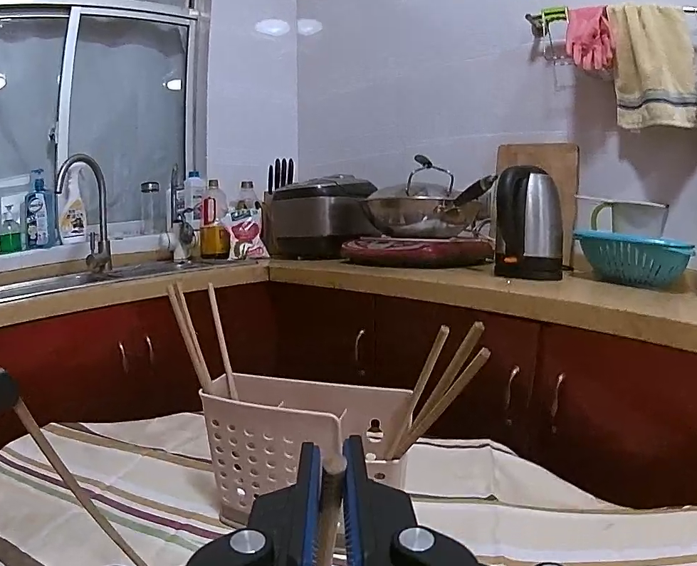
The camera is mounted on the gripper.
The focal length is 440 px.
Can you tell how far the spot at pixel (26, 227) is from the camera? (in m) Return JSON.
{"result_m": 1.118}
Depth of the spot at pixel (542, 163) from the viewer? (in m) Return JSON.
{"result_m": 1.112}
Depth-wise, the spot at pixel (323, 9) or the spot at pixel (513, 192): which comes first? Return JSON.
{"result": "spot at pixel (513, 192)"}
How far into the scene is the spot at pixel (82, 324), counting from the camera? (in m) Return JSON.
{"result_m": 0.781}
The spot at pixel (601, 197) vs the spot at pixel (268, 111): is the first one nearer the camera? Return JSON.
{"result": true}
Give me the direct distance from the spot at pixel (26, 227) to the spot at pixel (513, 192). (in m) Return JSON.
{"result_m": 1.374}
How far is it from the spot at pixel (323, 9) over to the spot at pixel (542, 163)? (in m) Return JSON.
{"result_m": 1.227}
